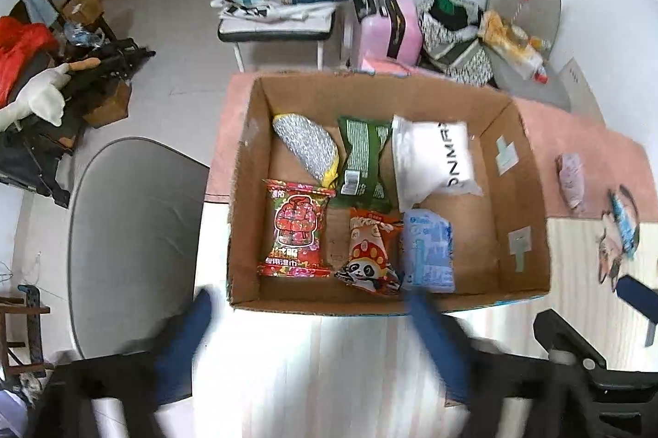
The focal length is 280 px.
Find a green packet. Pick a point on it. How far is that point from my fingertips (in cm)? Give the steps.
Where the fingertips would meet: at (308, 283), depth ≈ 13.1 cm
Green packet: at (360, 187), depth ≈ 33.3 cm
Ahead = object depth - fingertip depth = 33.3 - 13.1 = 20.2 cm
Right of the fingertips ≈ 6.2 cm
Down from the fingertips ≈ -6.2 cm
Straight-line distance = sqrt(ahead^2 + right^2 + down^2) = sqrt(20.2^2 + 6.2^2 + (-6.2)^2) = 22.0 cm
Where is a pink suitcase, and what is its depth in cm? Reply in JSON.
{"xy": [386, 19], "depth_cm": 77.3}
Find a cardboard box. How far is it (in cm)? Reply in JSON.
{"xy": [114, 106], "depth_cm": 123.0}
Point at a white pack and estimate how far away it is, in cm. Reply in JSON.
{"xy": [432, 158], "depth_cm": 31.4}
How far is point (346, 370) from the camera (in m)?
0.311
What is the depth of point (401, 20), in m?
0.770
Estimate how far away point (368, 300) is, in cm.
32.4
